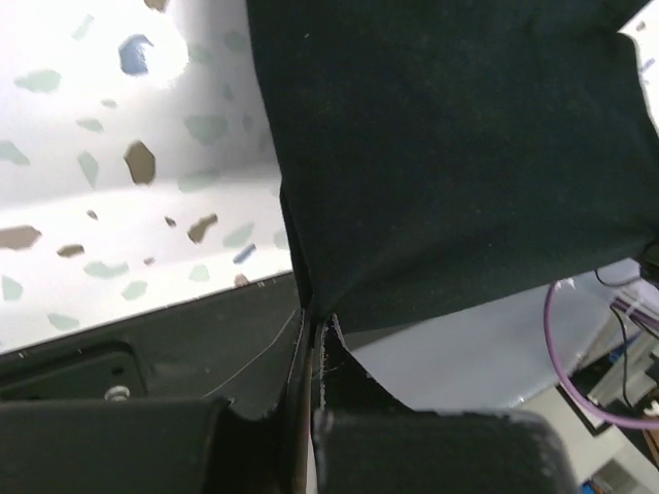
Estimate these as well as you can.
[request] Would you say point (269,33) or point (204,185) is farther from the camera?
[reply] Point (204,185).
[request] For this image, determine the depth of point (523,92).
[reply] 23.3 cm.
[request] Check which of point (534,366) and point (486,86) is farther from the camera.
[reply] Point (534,366).
